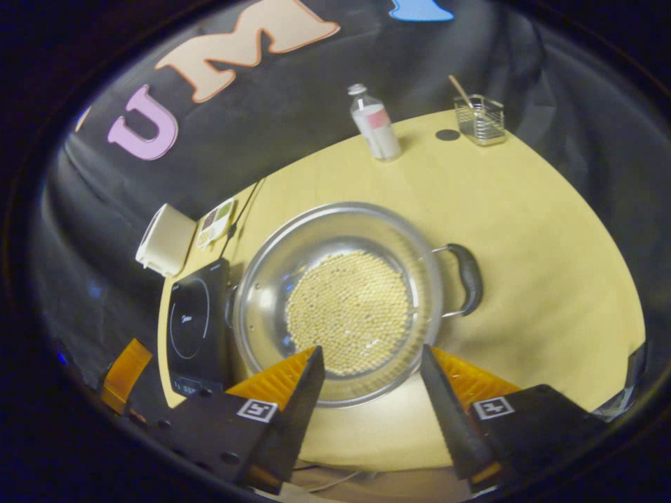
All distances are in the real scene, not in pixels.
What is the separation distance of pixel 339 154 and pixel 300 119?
14.9cm

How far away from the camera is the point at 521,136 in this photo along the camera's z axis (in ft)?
1.364

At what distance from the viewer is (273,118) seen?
17.51 inches

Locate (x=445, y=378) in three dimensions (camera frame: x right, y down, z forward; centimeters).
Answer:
(5.2, 7.3, 8.5)

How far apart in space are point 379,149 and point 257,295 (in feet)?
1.177

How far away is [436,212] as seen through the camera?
0.300 meters

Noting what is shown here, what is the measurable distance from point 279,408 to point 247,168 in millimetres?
657

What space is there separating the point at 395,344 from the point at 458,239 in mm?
173

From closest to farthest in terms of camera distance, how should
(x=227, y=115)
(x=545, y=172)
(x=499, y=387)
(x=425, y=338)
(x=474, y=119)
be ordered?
(x=499, y=387) → (x=425, y=338) → (x=545, y=172) → (x=474, y=119) → (x=227, y=115)

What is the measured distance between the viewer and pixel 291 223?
32.2 cm

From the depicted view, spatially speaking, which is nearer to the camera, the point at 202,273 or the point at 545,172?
the point at 545,172

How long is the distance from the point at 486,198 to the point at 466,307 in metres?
0.211

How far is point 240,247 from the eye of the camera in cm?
49.7

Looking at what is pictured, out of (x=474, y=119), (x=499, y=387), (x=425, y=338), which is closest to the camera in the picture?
(x=499, y=387)

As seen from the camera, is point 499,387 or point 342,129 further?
point 342,129

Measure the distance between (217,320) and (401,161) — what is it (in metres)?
0.482

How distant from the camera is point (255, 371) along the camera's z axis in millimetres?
239

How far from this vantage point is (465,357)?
0.189 meters

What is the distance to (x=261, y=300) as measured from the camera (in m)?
0.320

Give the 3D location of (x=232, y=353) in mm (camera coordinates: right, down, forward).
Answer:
(-210, 219, 362)

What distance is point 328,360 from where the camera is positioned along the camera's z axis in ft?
0.870

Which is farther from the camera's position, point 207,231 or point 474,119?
point 207,231

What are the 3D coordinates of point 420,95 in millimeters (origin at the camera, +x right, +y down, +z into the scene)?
(183, -437, 390)
